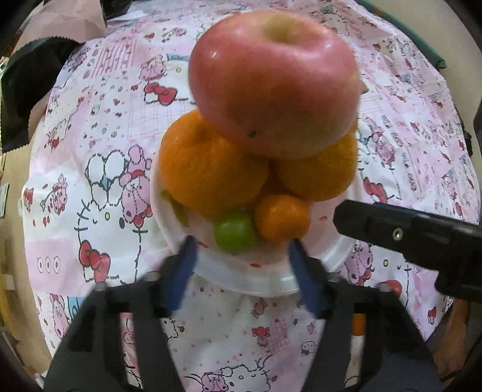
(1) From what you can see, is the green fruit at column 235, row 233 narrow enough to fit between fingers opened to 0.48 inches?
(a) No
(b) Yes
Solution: a
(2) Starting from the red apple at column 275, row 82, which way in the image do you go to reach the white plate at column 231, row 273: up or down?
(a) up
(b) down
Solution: b
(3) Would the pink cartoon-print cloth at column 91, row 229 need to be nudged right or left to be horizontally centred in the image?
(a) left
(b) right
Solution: b
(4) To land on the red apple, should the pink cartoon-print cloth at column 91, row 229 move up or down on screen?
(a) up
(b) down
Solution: a
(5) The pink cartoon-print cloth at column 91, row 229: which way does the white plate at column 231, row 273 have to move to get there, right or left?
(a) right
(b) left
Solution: b
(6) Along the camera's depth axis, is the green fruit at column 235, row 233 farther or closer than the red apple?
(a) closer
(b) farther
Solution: b
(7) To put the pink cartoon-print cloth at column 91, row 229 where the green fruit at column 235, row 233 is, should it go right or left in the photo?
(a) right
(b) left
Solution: a
